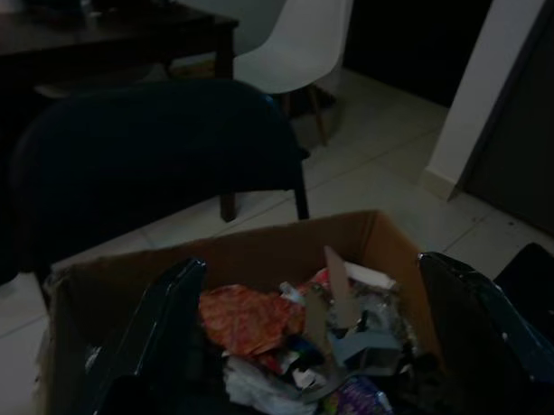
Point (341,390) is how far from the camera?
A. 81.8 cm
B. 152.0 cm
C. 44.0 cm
C
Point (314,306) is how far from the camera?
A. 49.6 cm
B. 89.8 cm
A
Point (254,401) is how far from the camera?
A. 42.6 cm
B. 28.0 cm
A
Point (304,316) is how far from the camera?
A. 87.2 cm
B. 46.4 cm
B
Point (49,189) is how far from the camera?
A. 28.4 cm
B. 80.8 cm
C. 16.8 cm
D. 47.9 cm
D
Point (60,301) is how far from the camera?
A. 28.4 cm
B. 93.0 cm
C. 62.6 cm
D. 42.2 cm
D
